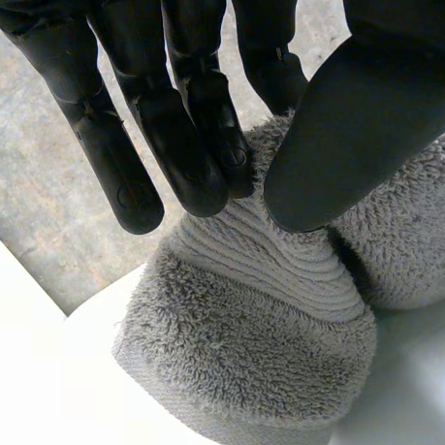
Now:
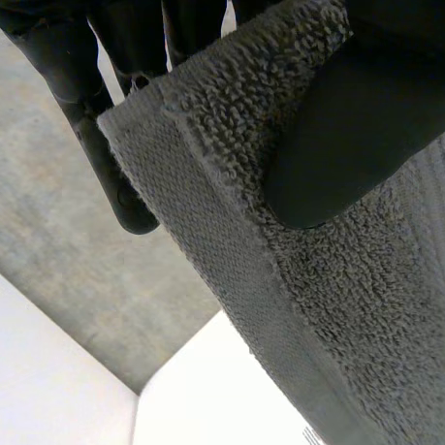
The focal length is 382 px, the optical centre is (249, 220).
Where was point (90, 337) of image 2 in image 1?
[27, 251]
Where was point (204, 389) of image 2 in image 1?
[120, 321]
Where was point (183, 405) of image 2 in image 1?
[97, 333]
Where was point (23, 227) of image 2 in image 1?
out of view
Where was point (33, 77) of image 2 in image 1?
out of view
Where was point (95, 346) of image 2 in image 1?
[30, 260]
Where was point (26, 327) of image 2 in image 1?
out of view
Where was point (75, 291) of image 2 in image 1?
[16, 200]
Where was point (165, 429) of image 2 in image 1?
[73, 353]
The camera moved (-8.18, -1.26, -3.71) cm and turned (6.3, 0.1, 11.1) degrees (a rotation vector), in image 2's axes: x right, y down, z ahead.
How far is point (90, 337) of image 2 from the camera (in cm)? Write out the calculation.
In image 1: (27, 251)
Lens distortion: small
With the camera's turn undone = (27, 251) rotated by (-6.3, -0.1, -11.1) degrees = (36, 337)
Disparity in x = 36 − 90 = -54 px
Pixels from centre = 36 − 249 = -213 px
Depth = (focal length × move right − pixels from centre × move ahead) ÷ disparity = (382 × (-8.18) − (-213) × (-3.71)) ÷ (-54) = (-3124.76 − 790.23) ÷ (-54) = -3914.99 ÷ (-54) = 72.5 cm
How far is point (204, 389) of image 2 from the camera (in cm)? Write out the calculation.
In image 1: (120, 321)
Lens distortion: small
With the camera's turn undone = (120, 321) rotated by (-6.3, -0.1, -11.1) degrees = (141, 392)
Disparity in x = 141 − 204 = -63 px
Pixels from centre = 141 − 249 = -108 px
Depth = (focal length × move right − pixels from centre × move ahead) ÷ disparity = (382 × (-8.18) − (-108) × (-3.71)) ÷ (-63) = (-3124.76 − 400.68) ÷ (-63) = -3525.44 ÷ (-63) = 56.0 cm
